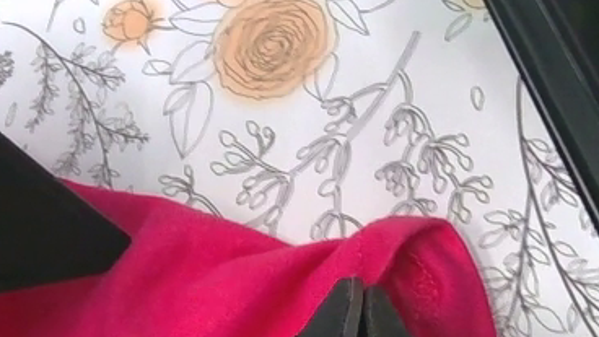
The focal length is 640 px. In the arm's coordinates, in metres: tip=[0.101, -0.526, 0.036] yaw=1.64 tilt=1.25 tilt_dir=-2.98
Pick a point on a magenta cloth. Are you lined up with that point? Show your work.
Magenta cloth: pixel (207, 293)
Where the gripper would land if lowered straight down: (377, 309)
Offset right in the image ≈ -0.044 m
Offset up in the image ≈ 0.004 m
Image right, in the arm's axes = (cos(yaw), sin(yaw)) = (cos(1.64), sin(1.64)) = (-0.069, 0.998)
Image up, in the arm's axes = (-sin(yaw), cos(yaw)) = (-0.998, -0.069)
Move = offset right × image right + offset up × image up = -0.044 × (-0.069, 0.998) + 0.004 × (-0.998, -0.069) = (-0.001, -0.044) m
New position = tip + move = (0.101, -0.526) + (-0.001, -0.044) = (0.100, -0.570) m
Distance to move = √((-0.001)² + (-0.044)²) = 0.044 m
Lined up (within 0.02 m)? 0.044 ≥ 0.02, so no
